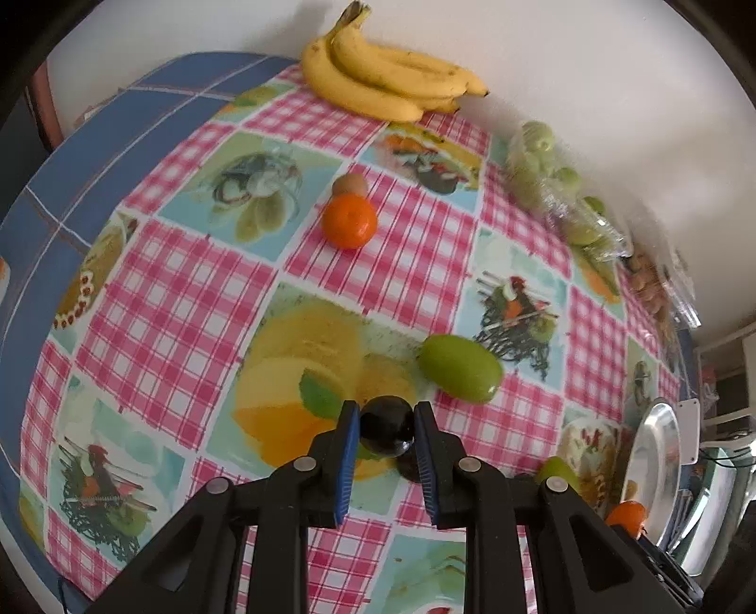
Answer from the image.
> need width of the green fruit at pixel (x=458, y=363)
3.4 centimetres
